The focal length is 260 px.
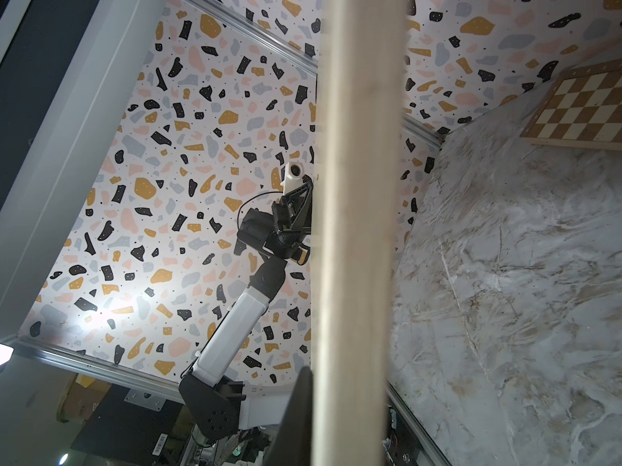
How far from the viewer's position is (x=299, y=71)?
2.769ft

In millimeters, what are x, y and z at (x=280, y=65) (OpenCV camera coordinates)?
(-95, -496, 837)

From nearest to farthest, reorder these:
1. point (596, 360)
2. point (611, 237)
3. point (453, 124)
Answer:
point (596, 360), point (611, 237), point (453, 124)

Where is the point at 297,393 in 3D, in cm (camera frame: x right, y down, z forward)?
(-0.4, 4.5, 7.9)

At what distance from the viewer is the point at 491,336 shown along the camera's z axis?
427 millimetres

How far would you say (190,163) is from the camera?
0.829 meters

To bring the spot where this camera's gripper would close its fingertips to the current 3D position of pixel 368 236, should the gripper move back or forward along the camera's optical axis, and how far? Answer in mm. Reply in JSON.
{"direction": "back", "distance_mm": 44}

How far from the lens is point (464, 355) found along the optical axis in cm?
46.4

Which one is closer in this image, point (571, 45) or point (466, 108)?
point (571, 45)

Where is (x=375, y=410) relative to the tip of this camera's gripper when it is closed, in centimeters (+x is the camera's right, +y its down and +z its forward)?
(0.7, -1.5, -4.0)

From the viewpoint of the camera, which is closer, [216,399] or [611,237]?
[611,237]

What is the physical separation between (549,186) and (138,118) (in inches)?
40.40

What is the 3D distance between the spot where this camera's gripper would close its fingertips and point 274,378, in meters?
0.868

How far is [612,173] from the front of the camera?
0.343 meters

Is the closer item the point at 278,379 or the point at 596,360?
the point at 596,360

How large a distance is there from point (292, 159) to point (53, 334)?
2.679ft

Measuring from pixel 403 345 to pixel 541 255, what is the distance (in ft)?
1.194

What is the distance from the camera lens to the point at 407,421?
531 millimetres

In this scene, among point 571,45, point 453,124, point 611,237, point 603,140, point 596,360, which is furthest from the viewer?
point 453,124

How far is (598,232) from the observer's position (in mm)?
334

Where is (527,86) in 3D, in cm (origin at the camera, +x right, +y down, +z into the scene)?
(50.4, -31.8, 57.5)

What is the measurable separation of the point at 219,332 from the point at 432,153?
849mm

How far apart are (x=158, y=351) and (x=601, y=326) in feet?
3.214

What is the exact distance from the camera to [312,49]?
785 mm

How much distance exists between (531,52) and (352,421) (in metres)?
0.741

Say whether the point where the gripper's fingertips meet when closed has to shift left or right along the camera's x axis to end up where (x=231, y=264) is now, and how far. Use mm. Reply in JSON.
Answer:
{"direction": "left", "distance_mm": 256}

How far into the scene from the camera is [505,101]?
25.21 inches
